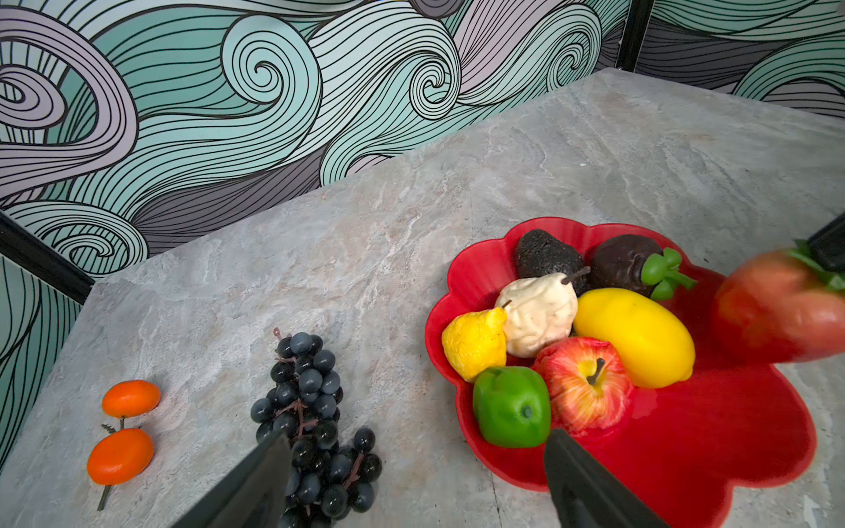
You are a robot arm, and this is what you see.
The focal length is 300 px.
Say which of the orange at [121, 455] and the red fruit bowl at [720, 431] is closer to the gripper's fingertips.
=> the red fruit bowl
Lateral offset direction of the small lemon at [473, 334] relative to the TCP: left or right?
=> right
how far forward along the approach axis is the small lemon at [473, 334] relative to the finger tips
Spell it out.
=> twelve centimetres
